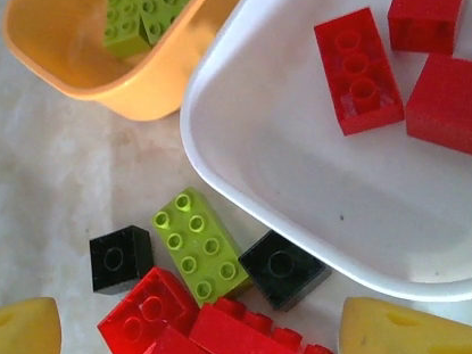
**The orange-yellow tray located at (61, 22) — how much sideways and how much up or down to line up in centimetres? Roughly is fine.**
11 cm left / 1 cm up

**Find the left/right offset of the white tray located at (312, 204) relative to the tips of the gripper. (in centimetres) Roughly is fine.**
6 cm right

**How far ahead of the fingertips is the orange-yellow tray located at (61, 22), measured along the gripper's pointing direction in centimetres? Roughly is fine.**
Approximately 30 cm

**How far must I push the gripper forward so the fingertips line up with the white tray located at (312, 204) in centimetres? Roughly is fine.**
Approximately 14 cm

